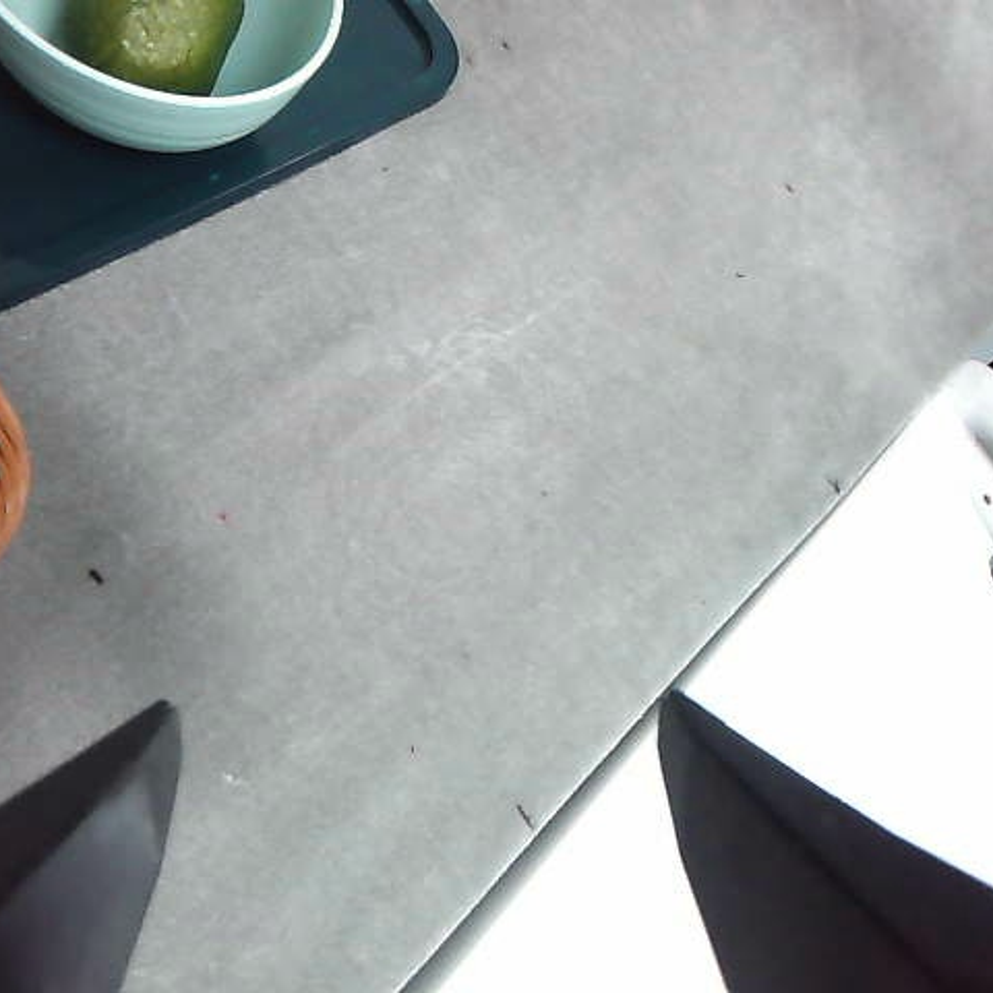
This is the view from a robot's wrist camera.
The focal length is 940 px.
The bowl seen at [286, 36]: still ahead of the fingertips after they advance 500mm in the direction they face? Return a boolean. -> false
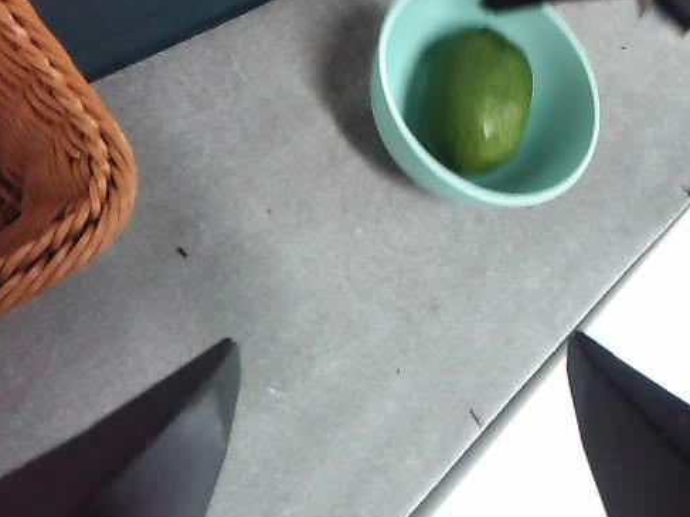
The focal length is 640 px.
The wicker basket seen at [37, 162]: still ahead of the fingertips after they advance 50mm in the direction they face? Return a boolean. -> true
